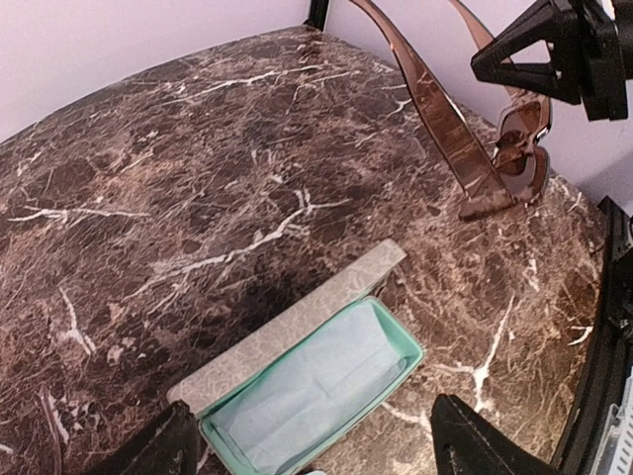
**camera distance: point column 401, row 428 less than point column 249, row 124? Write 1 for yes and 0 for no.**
1

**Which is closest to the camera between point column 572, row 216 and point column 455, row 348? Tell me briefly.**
Point column 455, row 348 is in front.

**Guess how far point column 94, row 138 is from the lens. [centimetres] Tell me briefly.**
About 34.4 cm from the camera.

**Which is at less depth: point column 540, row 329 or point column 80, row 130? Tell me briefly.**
Pretty sure it's point column 540, row 329.

